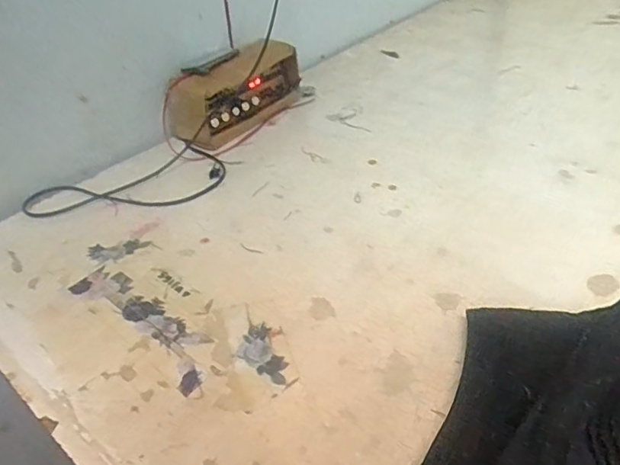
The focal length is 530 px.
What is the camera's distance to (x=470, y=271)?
1.542 ft

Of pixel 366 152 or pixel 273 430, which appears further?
pixel 366 152

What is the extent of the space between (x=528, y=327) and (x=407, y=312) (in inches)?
3.67

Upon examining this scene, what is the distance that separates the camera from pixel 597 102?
677 mm

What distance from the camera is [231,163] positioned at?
640 mm

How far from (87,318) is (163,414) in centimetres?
13.3

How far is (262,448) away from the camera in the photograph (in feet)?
1.173

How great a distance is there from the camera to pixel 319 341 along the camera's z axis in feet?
1.383

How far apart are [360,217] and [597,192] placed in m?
0.245

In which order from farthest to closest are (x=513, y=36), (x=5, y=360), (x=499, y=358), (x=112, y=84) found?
(x=513, y=36) > (x=112, y=84) > (x=5, y=360) > (x=499, y=358)

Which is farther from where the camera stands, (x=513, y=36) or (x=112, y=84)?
(x=513, y=36)

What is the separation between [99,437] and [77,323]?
0.121m

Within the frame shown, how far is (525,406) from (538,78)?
1.852ft

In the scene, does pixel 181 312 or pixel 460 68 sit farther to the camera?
pixel 460 68

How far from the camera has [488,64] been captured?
80.5 centimetres

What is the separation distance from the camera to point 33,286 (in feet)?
1.639

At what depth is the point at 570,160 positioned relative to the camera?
59.0 cm

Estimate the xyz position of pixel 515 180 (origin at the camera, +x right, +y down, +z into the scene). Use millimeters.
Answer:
(223, -57, 573)

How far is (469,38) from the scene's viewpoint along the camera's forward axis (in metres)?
0.893

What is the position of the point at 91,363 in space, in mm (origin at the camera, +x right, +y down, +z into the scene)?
(-176, 106, 426)

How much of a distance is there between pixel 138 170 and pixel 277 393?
0.357 m

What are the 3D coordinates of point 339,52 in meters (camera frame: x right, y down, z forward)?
(0.051, -0.310, 0.911)

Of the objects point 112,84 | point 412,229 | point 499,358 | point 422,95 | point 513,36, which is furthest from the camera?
point 513,36
